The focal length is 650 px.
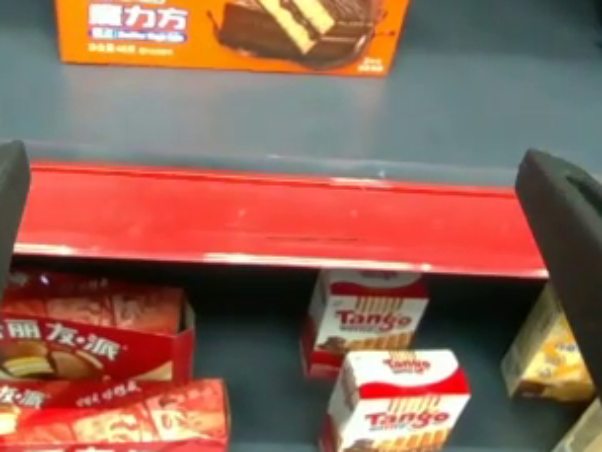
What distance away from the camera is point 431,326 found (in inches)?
29.50

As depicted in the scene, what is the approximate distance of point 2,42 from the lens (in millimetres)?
321

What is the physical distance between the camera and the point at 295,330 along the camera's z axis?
71.0 cm

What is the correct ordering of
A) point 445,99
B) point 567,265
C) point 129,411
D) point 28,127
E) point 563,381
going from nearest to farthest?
point 567,265
point 28,127
point 445,99
point 129,411
point 563,381

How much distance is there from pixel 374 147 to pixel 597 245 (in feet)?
0.653

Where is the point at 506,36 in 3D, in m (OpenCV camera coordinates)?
(0.127, -0.119, 0.415)

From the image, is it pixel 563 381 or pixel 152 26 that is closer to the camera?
pixel 152 26

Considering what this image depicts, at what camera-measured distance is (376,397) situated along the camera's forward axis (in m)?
0.530

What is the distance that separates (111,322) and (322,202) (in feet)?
1.111

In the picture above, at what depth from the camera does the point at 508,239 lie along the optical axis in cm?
31.2

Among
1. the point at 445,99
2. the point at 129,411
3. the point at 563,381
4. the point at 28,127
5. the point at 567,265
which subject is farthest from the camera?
the point at 563,381

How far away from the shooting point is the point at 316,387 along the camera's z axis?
26.23 inches

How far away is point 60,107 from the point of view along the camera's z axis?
0.284 m

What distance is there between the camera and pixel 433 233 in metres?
0.303

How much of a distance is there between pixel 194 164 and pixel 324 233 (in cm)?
6.6

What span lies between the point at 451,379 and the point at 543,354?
16.1cm

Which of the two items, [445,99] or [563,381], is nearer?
[445,99]

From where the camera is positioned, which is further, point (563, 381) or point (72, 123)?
point (563, 381)

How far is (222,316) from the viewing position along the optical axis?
70.3 cm

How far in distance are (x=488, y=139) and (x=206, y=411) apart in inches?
12.28

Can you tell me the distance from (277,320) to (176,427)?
23.3 cm

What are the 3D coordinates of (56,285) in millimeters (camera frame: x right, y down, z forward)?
(-221, 53, 570)

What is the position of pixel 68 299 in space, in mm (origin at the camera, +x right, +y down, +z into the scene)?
(-208, 65, 564)
